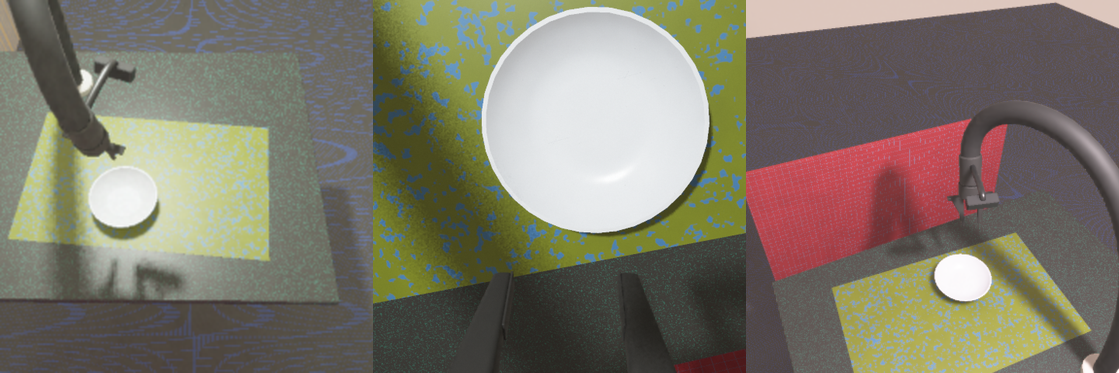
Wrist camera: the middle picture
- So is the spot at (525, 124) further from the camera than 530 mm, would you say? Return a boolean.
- False
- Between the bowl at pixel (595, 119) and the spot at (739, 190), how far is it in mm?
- Roughly 125 mm
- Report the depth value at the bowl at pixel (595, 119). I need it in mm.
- Roughly 355 mm
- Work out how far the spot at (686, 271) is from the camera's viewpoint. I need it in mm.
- Roughly 391 mm
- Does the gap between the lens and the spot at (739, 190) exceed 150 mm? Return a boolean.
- True
